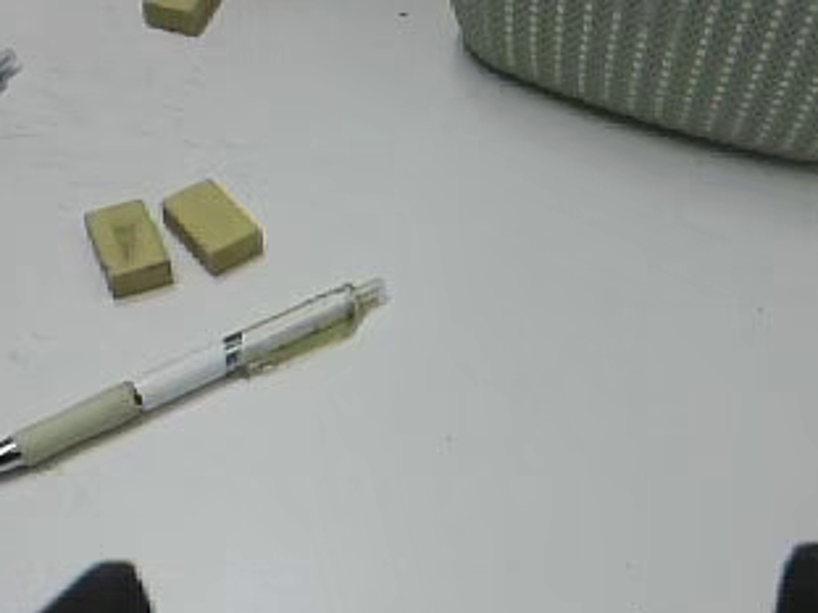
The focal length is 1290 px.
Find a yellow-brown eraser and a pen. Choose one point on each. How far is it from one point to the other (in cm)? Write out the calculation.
Yellow-brown eraser: pixel (130, 251), depth ≈ 43.9 cm
Pen: pixel (330, 314), depth ≈ 43.8 cm
Gap across the image ≈ 7.1 cm
Depth gap = 43.9 - 43.8 = 0.1 cm
Distance = √(gap across the image² + depth gap²) = √(7.1² + 0.1²) = 7.1 cm
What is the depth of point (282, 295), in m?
0.448
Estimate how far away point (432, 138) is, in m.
0.503
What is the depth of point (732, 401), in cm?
43.3
